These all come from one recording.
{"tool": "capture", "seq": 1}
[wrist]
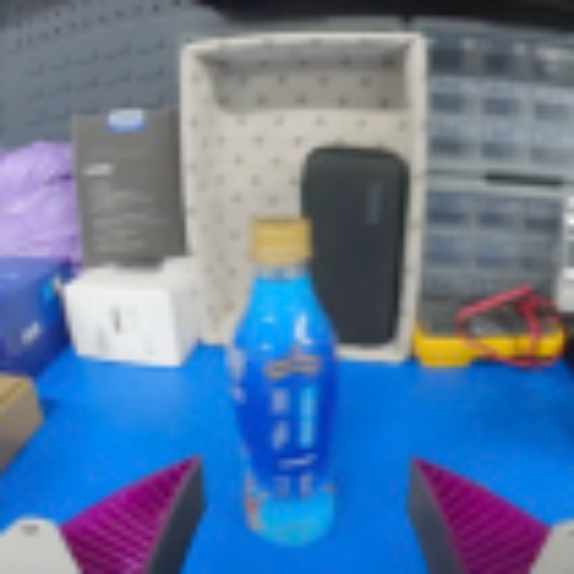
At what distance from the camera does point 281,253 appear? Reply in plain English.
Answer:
Estimated at 24.3 centimetres.
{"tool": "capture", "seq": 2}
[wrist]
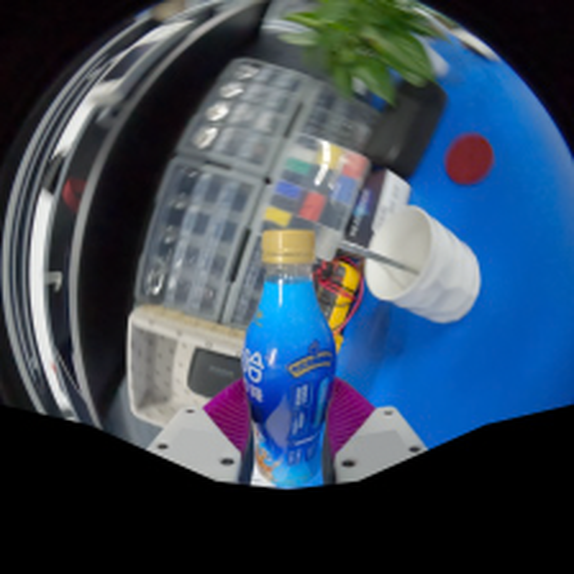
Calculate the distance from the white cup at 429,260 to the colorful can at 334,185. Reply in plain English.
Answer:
That's roughly 24.7 centimetres.
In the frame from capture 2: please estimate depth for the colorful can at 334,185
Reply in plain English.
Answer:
Approximately 32.8 centimetres.
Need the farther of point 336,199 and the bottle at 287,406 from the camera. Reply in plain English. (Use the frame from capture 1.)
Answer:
Point 336,199 is further away.
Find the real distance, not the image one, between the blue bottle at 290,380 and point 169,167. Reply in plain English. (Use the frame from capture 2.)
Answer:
My estimate is 39.7 centimetres.
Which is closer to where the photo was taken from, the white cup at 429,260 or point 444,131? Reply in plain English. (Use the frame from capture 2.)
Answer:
The white cup at 429,260 is closer.
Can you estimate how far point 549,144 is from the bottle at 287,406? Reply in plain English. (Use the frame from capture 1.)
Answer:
approx 44.4 centimetres
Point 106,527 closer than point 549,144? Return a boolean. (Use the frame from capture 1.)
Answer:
true
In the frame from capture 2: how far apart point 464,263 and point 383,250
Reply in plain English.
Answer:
Straight line: 8.2 centimetres.
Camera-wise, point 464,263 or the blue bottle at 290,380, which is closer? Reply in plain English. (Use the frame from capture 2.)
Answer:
The blue bottle at 290,380 is in front.
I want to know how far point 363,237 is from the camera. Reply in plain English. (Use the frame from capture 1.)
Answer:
It's 47.8 centimetres away.
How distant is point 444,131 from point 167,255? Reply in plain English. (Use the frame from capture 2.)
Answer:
Roughly 51.6 centimetres.
